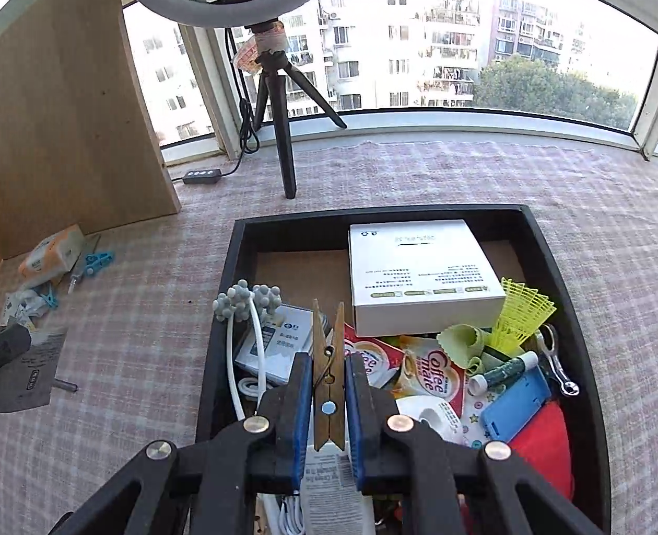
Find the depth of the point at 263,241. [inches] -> About 13.5 in
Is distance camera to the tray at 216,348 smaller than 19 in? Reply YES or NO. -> YES
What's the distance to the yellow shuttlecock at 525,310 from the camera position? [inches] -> About 8.8 in
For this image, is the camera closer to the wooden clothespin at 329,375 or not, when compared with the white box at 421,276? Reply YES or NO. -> YES
